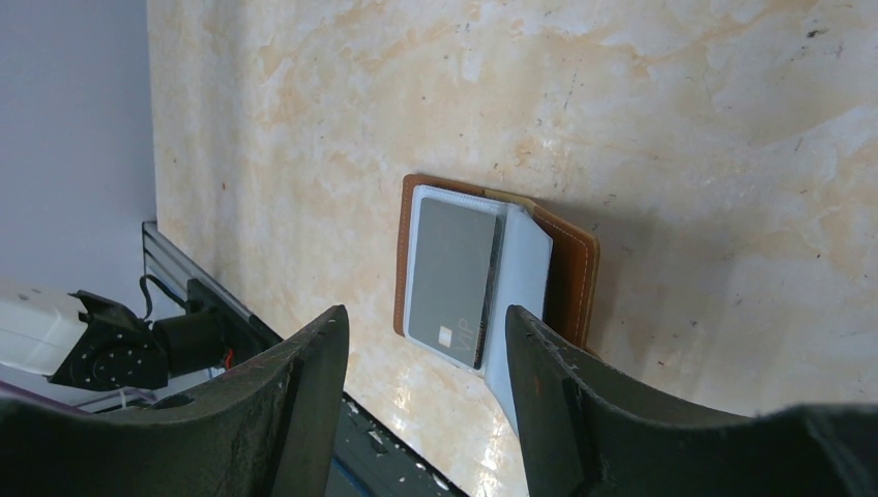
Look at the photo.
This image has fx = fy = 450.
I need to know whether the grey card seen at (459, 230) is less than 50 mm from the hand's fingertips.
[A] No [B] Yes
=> A
